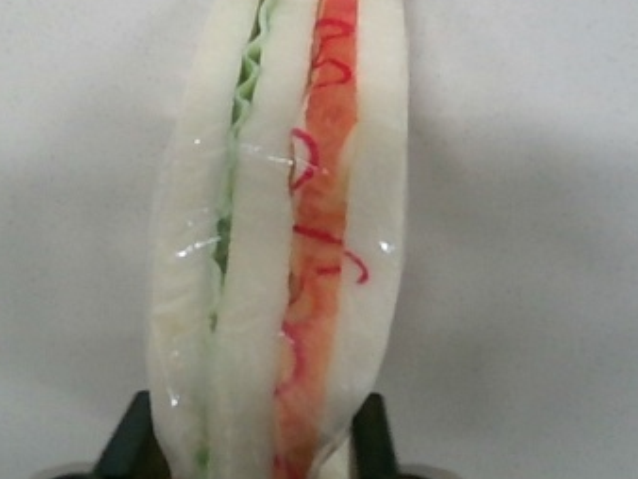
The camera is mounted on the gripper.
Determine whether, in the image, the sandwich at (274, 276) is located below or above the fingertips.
The sandwich at (274, 276) appears above the fingertips in the image.
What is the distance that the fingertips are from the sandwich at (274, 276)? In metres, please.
I estimate 0.05 m.
